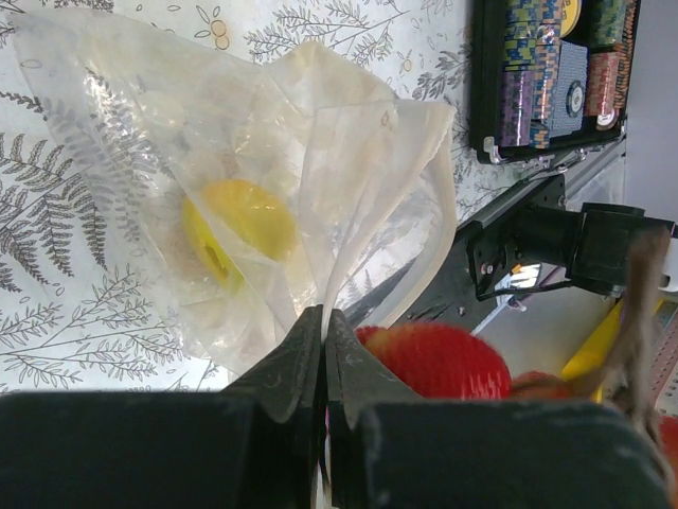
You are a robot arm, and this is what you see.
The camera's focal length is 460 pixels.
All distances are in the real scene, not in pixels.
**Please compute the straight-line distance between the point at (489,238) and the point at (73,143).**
40.0 centimeters

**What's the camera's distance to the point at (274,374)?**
8.9 centimeters

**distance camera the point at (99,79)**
23.8 centimeters

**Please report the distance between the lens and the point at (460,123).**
44.2 centimeters

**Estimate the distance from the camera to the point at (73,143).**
23.6 centimeters

